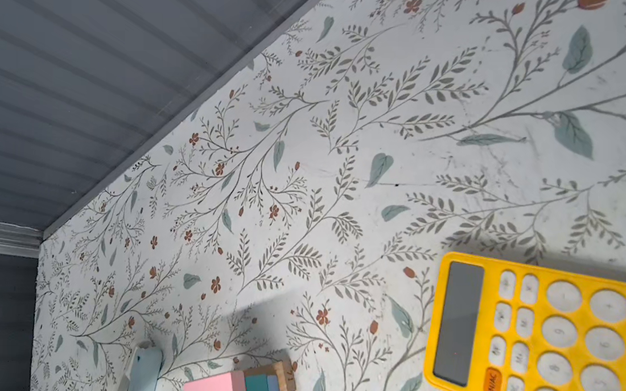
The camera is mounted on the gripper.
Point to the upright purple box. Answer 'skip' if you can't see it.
skip
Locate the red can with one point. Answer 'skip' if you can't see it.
skip
